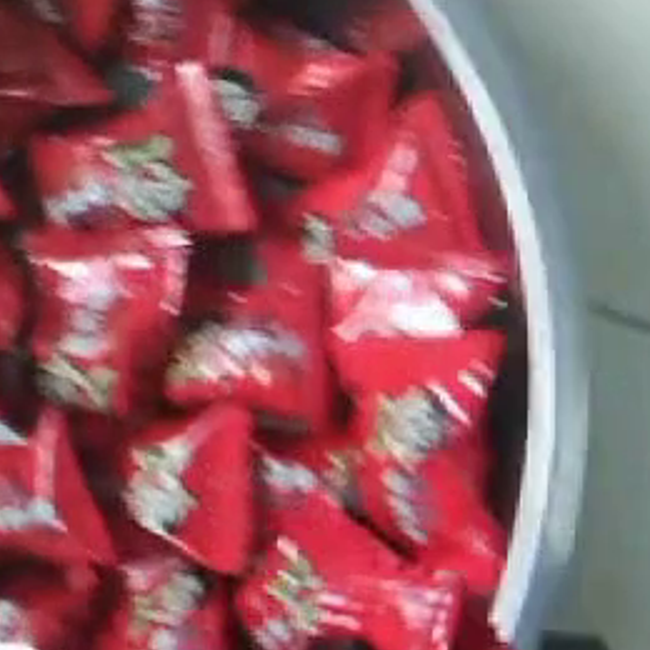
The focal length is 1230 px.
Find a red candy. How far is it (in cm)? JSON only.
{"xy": [108, 286], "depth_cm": 20.9}
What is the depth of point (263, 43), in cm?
20.7
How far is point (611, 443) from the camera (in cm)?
22.3
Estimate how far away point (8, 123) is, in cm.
21.2
